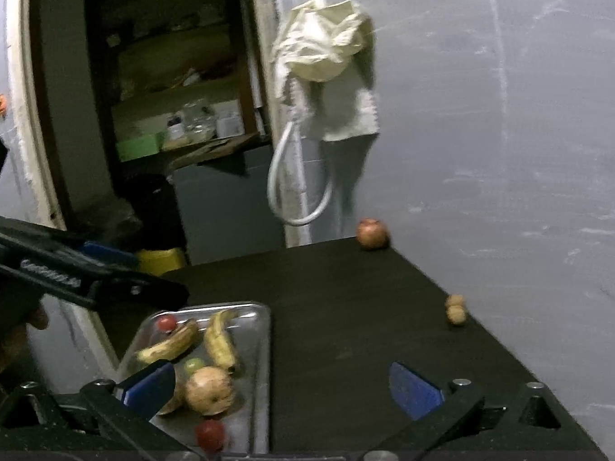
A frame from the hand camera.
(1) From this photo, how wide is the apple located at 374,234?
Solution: 6.9 centimeters
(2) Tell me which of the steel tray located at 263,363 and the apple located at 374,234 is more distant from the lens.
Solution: The apple
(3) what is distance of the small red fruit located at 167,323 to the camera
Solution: 48.5 centimeters
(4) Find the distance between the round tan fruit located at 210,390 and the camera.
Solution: 33.1 centimeters
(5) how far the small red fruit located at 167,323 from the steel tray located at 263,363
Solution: 17.6 centimeters
